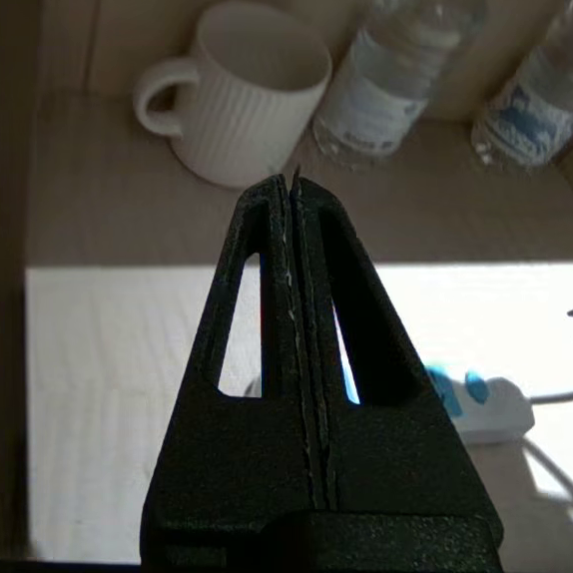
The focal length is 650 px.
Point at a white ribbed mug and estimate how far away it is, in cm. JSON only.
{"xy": [222, 137], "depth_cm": 42.3}
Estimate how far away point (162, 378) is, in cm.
36.0
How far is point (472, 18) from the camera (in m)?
0.418
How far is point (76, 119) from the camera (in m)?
0.456
